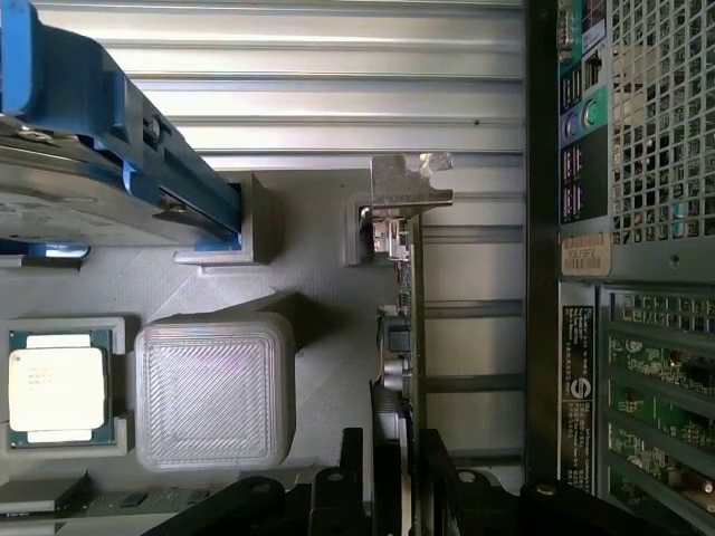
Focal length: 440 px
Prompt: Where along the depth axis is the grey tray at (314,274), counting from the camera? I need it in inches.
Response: 8.8 inches.

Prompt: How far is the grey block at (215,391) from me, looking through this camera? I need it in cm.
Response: 8.0 centimeters.

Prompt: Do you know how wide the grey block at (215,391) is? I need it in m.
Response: 0.029 meters.

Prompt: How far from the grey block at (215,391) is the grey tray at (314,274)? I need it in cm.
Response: 14.4 centimeters.

